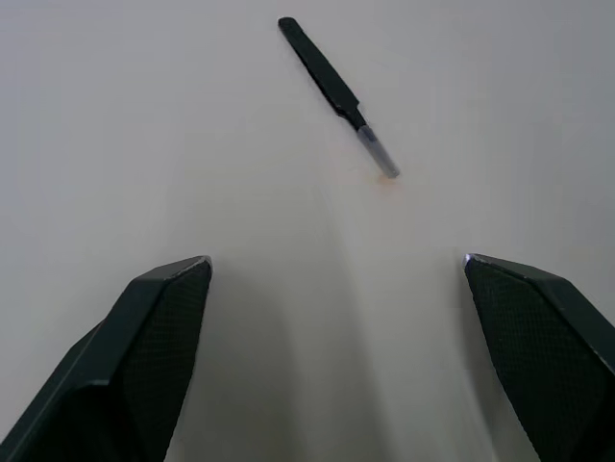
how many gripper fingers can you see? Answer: Two fingers
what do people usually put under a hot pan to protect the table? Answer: A trivet
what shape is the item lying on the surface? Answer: It is long and thin, with a wider handle section narrowing to a slimmer tip.
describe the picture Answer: A slim tool with a black handle and a greyish tip lies on a plain pale surface, with dark gripper fingers at the lower left and right.
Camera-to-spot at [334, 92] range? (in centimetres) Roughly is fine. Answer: roughly 13 cm
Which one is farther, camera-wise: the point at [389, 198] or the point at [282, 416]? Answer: the point at [389, 198]
